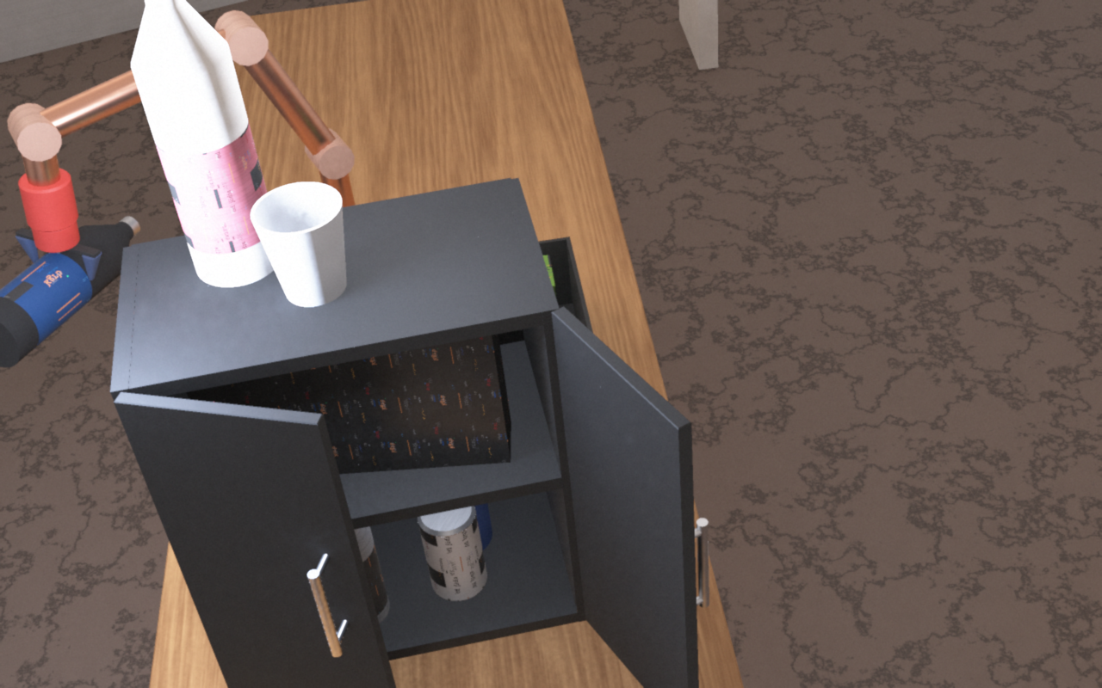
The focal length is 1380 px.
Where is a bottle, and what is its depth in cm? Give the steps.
Pixel: (58, 289)
Edge pixels: (39, 260), (80, 308)
Apparent size = sqrt((80 - 39)**2 + (308 - 260)**2) = 63 px
Physical size ~ 8.5 cm
Distance from the camera = focal length * physical size / apparent size = 1380 * 8.5 / 63 = 186.2 cm
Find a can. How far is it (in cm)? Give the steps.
Pixel: (454, 553)
Edge pixels: (427, 561), (482, 550)
Apparent size = sqrt((482 - 427)**2 + (561 - 550)**2) = 56 px
Physical size ~ 6.3 cm
Distance from the camera = focal length * physical size / apparent size = 1380 * 6.3 / 56 = 155.2 cm
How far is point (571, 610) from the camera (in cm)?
158.7
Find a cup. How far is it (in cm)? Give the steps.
Pixel: (307, 252)
Edge pixels: (285, 186), (337, 297)
Apparent size = sqrt((337 - 285)**2 + (297 - 186)**2) = 123 px
Physical size ~ 11.8 cm
Distance from the camera = focal length * physical size / apparent size = 1380 * 11.8 / 123 = 132.4 cm
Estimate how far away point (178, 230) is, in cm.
345.6
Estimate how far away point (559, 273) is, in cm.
199.8
